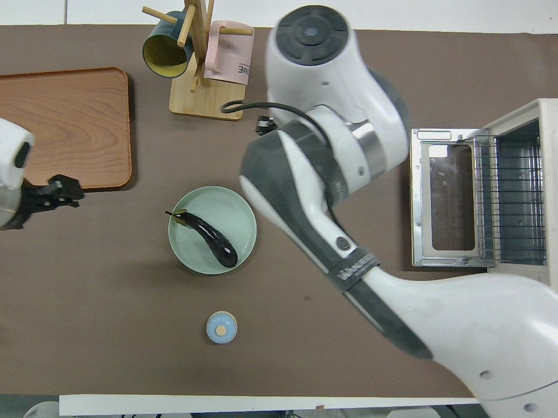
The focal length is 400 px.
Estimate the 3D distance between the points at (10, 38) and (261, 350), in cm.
88.1
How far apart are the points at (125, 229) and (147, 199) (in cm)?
7.8
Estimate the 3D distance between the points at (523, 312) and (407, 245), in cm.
53.8
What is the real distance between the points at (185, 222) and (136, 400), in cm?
38.2
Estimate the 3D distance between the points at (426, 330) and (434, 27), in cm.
80.4
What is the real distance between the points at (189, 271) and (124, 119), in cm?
35.9
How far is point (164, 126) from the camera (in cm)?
87.3
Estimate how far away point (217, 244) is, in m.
0.81
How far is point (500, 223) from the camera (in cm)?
81.3
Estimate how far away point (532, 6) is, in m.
0.90
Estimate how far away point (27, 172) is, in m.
0.43
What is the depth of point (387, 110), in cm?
38.2
